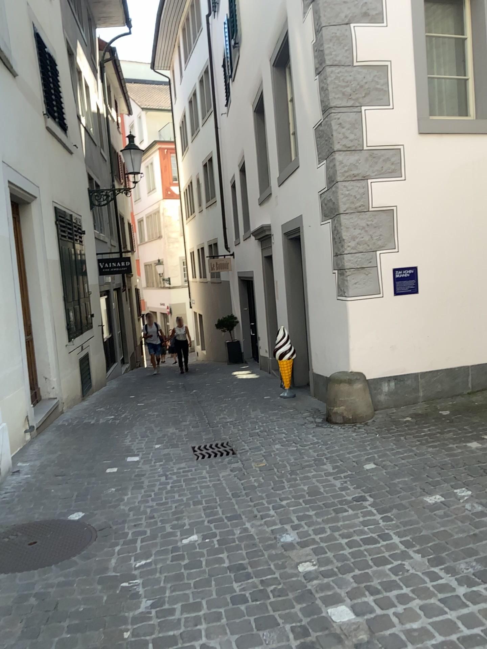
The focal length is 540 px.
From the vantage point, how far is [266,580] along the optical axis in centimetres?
261

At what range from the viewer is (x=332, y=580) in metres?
2.56

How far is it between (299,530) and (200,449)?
1.90 metres

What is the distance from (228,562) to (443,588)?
3.46 feet

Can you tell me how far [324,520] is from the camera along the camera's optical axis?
3.21m

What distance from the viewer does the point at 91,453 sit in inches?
195

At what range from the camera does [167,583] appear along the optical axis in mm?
2676

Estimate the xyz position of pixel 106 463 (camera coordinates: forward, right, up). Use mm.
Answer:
(4645, -1183, -1213)

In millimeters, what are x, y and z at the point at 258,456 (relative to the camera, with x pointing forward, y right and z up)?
(4562, 120, -1127)

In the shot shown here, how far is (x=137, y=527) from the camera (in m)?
3.37

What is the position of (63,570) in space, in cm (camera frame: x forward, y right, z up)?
(288, -96, -132)

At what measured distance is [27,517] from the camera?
3619 millimetres

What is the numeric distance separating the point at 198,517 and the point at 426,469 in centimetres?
163

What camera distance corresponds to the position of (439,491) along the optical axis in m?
3.40

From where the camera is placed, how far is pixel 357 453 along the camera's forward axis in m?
4.33
